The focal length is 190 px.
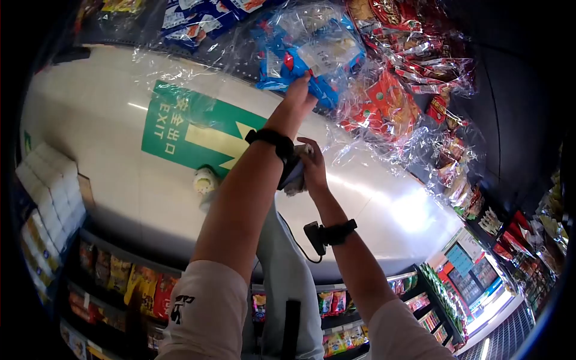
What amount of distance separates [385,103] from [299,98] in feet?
0.918

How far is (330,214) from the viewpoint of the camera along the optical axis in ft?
1.144

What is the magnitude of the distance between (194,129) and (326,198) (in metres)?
0.534

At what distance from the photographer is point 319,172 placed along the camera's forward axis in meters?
0.350

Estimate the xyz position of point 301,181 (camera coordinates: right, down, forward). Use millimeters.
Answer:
(15, 6, 366)

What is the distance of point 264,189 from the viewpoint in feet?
0.811

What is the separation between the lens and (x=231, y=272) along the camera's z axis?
0.507 ft

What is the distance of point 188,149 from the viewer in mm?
640

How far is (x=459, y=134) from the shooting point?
642 millimetres

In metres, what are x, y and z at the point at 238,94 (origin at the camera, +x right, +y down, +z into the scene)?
(-0.183, -0.279, 0.551)

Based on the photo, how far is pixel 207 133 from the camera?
1.953 ft

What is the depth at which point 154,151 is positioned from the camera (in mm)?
582

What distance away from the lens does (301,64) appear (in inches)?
12.89

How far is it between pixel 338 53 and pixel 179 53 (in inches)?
15.23

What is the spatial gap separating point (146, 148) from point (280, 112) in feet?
2.098

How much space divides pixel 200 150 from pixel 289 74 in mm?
497

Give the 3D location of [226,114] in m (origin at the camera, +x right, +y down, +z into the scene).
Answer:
(-0.245, -0.234, 0.612)
